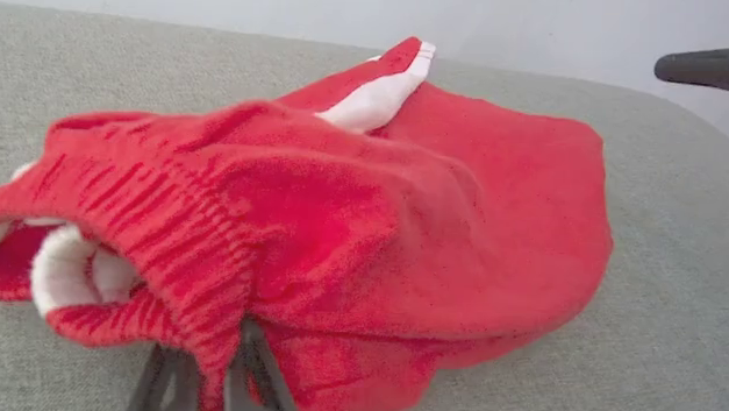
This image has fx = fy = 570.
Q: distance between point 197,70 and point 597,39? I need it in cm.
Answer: around 56 centimeters
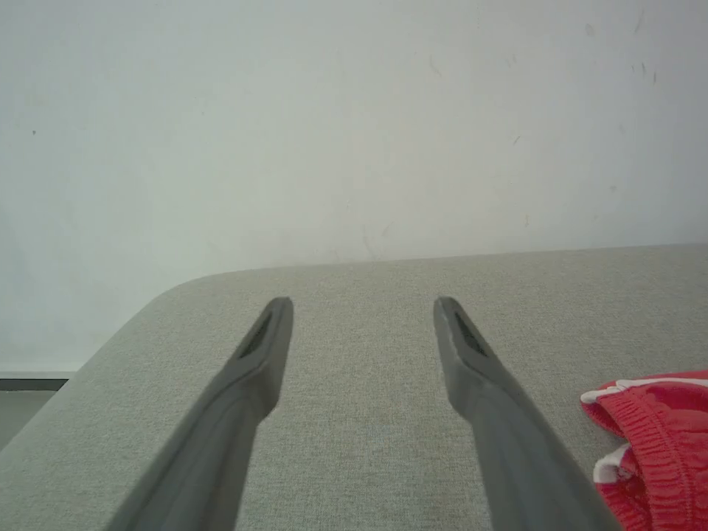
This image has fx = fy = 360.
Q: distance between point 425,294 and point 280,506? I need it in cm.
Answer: around 22 centimeters
